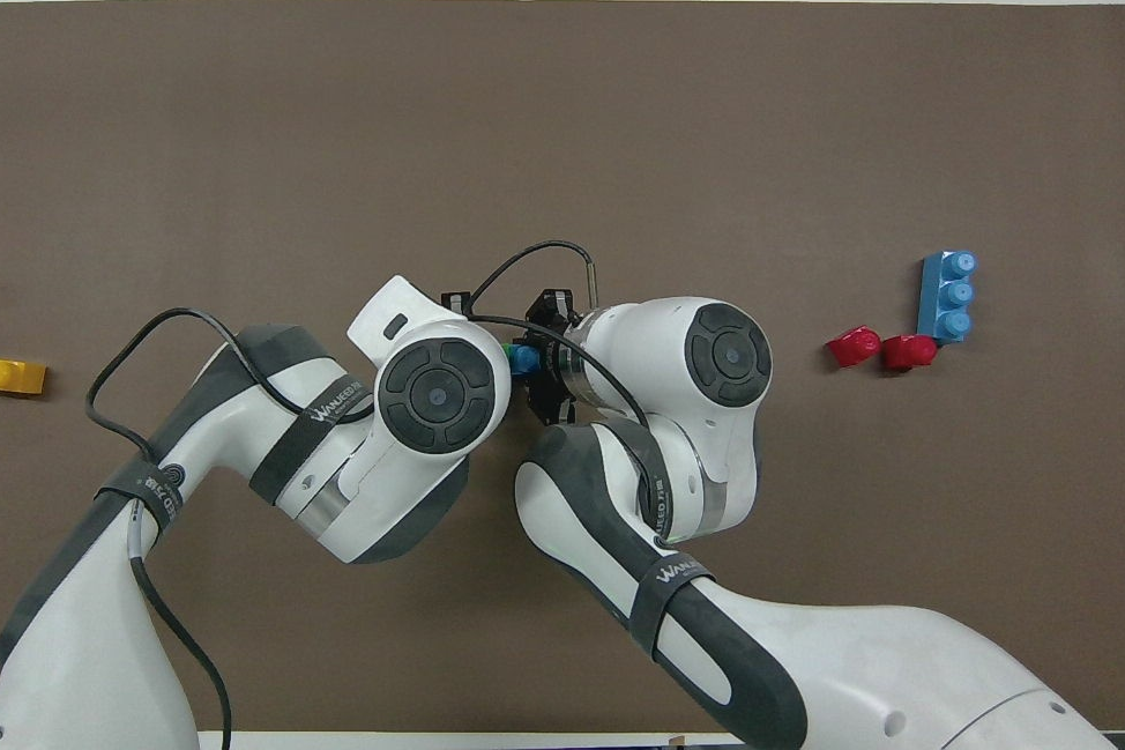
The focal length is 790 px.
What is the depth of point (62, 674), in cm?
36.2
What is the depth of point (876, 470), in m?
0.842
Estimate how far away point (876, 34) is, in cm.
89.4
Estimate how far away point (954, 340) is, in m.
0.830
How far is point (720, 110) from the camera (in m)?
0.887
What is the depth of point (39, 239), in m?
0.875
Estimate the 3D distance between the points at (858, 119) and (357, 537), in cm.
72.4
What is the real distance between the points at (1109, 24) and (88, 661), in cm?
113.5
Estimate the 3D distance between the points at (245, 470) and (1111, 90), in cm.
99.3
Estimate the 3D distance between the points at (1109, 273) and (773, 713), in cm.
74.3
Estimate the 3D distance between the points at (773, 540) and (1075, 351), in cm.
38.6
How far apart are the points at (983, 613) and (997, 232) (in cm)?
40.8
